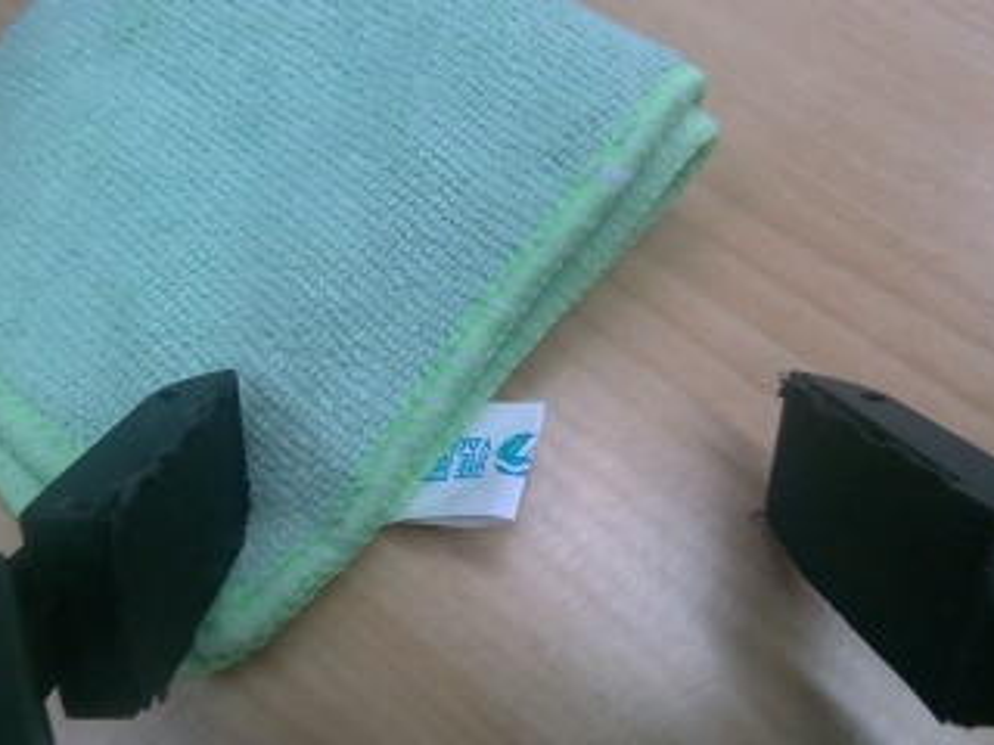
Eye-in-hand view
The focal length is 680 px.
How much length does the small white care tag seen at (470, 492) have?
I make the small white care tag seen at (470, 492) about 23 millimetres.

